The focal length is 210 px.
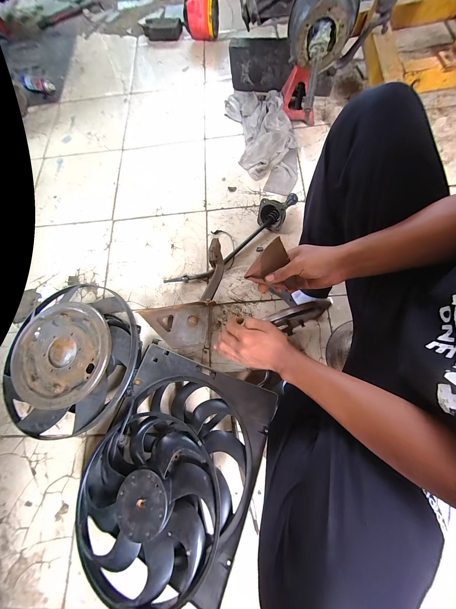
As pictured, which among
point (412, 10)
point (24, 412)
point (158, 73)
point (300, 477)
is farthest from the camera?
point (158, 73)

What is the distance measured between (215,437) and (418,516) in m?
0.427

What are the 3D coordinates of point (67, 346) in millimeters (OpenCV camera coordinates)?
(-471, 122, 604)

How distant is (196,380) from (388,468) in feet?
1.492

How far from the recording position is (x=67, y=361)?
0.588 metres

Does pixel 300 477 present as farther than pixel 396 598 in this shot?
Yes

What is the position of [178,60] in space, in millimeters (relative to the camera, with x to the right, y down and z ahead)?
(-258, -1279, 1083)

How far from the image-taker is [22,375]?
57.6 cm

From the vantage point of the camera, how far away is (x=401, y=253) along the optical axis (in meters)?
0.319

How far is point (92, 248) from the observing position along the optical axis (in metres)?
0.813

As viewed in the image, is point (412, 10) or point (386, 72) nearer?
point (386, 72)

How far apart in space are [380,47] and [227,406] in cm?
120.0

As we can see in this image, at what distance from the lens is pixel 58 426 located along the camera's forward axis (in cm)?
63.0

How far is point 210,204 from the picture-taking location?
2.778 feet

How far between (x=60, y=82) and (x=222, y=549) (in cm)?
194.6

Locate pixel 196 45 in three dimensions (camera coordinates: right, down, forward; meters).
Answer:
(-0.170, -1.378, 1.098)

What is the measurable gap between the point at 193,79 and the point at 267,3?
1.526 feet

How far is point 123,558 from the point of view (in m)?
0.460

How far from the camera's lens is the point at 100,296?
0.762 meters

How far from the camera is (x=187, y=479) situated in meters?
0.496

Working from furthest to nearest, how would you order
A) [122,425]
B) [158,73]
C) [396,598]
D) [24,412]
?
[158,73] > [24,412] > [122,425] > [396,598]

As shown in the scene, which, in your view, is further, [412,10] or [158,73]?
[158,73]

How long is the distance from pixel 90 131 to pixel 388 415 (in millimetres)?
1456
